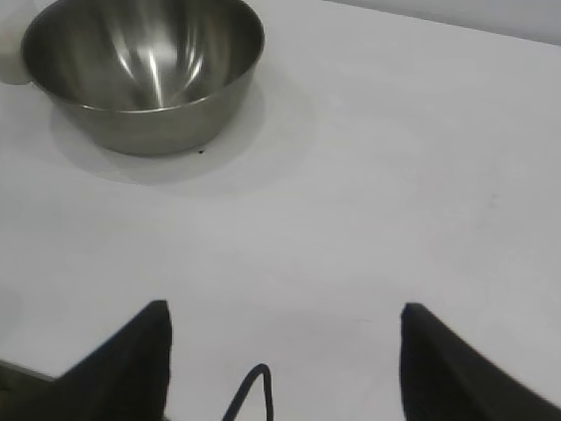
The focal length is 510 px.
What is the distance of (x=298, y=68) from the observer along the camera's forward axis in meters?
0.566

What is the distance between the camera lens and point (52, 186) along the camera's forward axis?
0.442m

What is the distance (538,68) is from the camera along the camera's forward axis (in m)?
0.577

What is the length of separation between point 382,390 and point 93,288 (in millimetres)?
217

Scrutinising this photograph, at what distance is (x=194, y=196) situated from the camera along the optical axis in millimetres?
439

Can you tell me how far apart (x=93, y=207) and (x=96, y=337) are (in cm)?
12.0

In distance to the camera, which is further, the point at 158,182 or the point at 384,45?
the point at 384,45

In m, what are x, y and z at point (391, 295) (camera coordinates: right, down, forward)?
(0.083, 0.063, 0.380)

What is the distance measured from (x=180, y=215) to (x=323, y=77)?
9.37 inches

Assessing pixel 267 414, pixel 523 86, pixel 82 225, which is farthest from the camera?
pixel 523 86

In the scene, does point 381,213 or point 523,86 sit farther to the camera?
point 523,86

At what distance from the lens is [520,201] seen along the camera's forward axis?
17.49 inches

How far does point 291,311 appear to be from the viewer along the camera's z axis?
0.370 metres

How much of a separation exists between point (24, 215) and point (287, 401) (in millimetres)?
259

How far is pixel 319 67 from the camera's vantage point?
56.8cm

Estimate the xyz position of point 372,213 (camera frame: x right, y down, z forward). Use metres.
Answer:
(0.078, 0.003, 0.431)

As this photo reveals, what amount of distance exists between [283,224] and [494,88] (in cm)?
30.0

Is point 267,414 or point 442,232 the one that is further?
point 442,232

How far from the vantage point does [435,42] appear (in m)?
0.606

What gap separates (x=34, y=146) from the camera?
0.472 metres

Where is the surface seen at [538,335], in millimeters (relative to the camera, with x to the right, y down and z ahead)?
(182, 89, 362)

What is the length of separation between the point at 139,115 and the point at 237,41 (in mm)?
158

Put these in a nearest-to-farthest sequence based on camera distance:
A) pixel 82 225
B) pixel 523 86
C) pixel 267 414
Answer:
pixel 267 414 → pixel 82 225 → pixel 523 86
